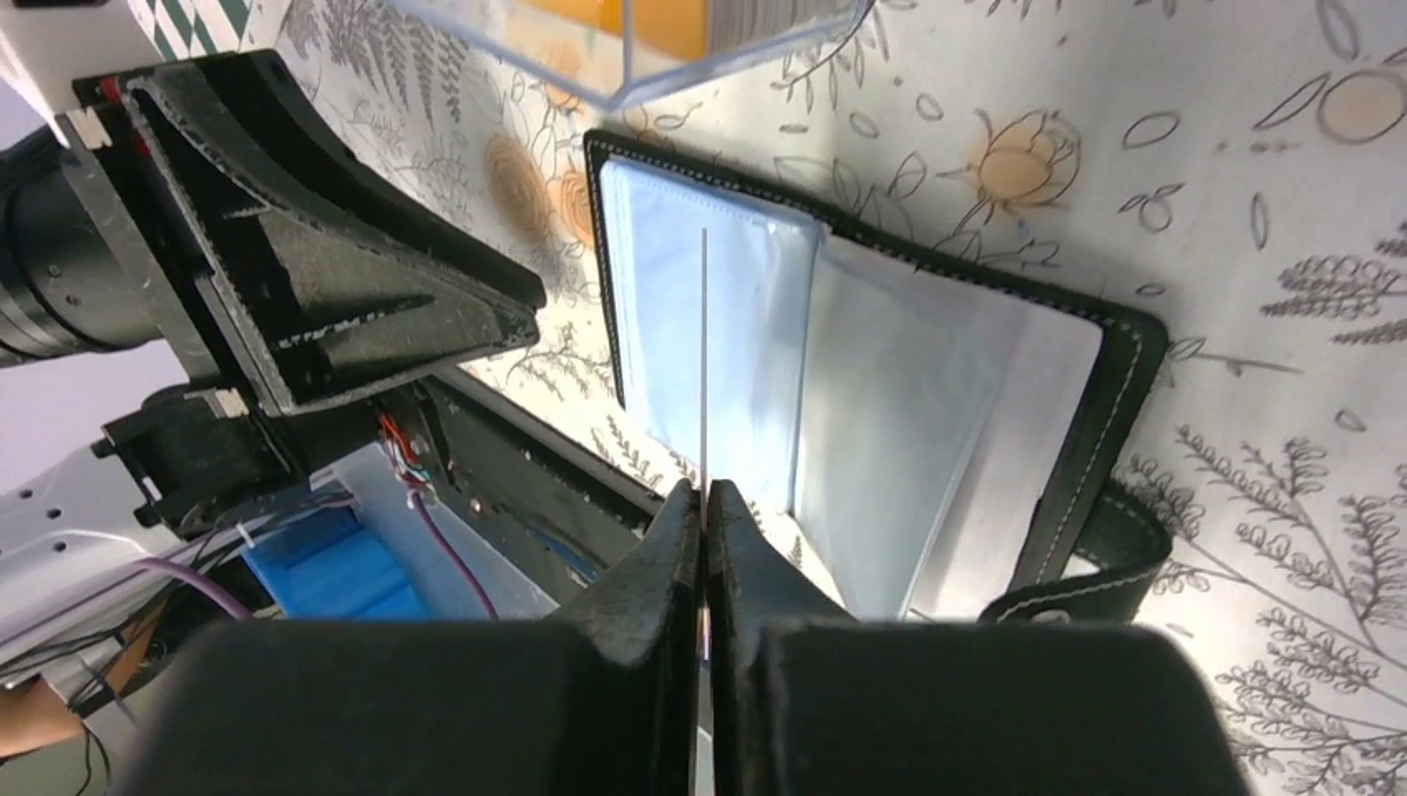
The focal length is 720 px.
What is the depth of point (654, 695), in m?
0.045
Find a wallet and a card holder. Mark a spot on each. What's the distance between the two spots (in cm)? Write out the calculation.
Wallet: pixel (906, 388), depth ≈ 15.9 cm
Card holder: pixel (1092, 523), depth ≈ 15.4 cm
Gap across the image ≈ 4.8 cm
Depth gap = 15.9 − 15.4 = 0.5 cm
Straight-line distance = √(gap across the image² + depth gap²) = √(4.8² + 0.5²) = 4.8 cm
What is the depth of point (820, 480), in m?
0.203
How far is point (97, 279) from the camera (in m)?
0.208
